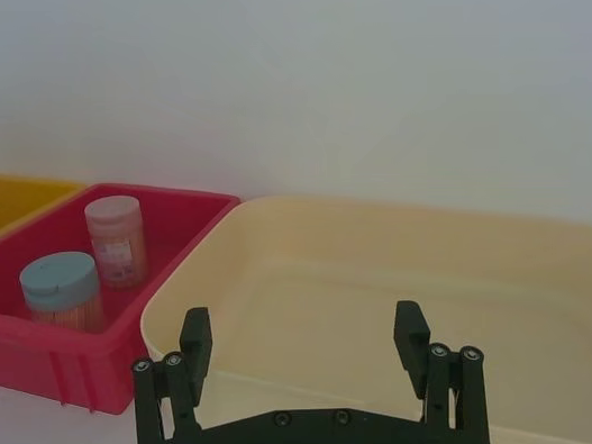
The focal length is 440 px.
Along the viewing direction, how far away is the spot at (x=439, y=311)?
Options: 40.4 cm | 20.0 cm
40.4 cm
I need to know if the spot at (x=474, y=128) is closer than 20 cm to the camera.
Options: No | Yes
No
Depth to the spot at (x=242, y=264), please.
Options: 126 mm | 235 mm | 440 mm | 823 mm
440 mm
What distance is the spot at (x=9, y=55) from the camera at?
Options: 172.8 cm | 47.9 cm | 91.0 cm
47.9 cm
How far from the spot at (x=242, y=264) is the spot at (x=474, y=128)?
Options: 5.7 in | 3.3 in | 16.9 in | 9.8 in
9.8 in
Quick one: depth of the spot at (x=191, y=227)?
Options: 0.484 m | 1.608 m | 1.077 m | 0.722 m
0.484 m
